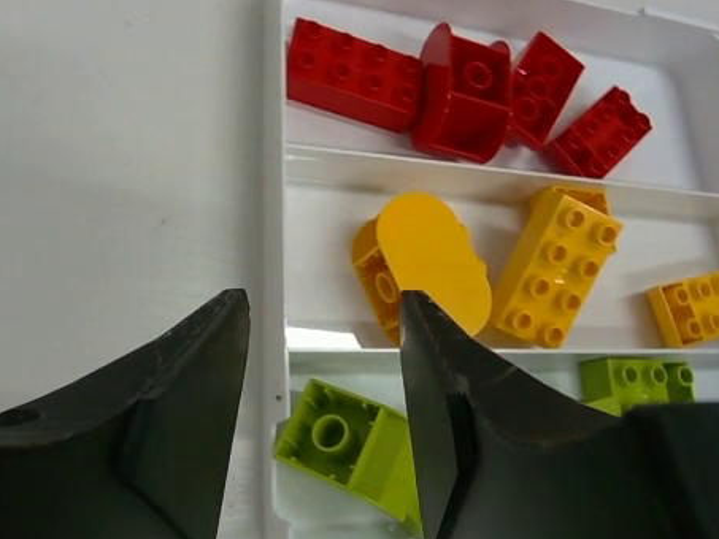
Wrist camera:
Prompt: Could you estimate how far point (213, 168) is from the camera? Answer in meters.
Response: 0.261 meters

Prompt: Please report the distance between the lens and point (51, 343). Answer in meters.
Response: 0.222 meters

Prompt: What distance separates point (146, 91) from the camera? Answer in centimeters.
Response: 26.0 centimeters

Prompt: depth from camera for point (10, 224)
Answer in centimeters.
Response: 22.7 centimeters

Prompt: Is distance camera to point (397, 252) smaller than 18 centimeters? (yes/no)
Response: no

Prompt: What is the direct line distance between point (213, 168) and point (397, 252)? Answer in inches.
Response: 3.4 inches

